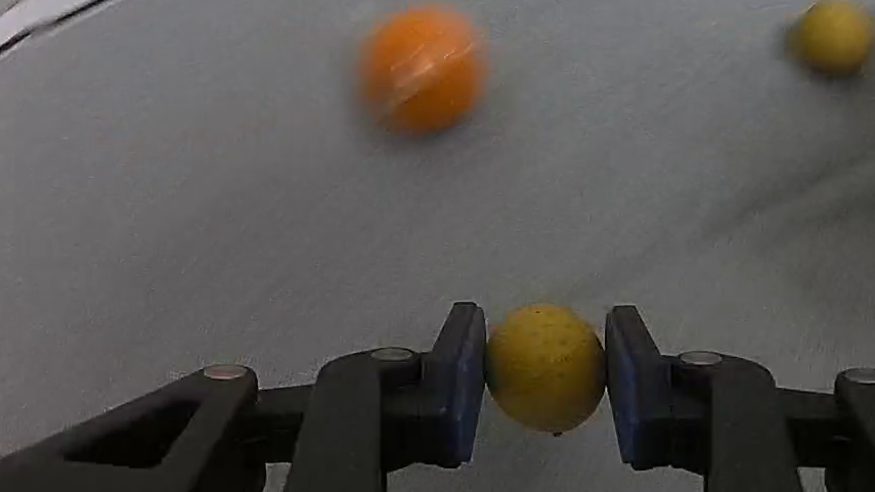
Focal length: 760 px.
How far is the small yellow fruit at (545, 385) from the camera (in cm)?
13.6
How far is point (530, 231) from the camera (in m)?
0.213
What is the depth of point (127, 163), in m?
0.234
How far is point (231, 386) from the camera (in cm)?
8.9
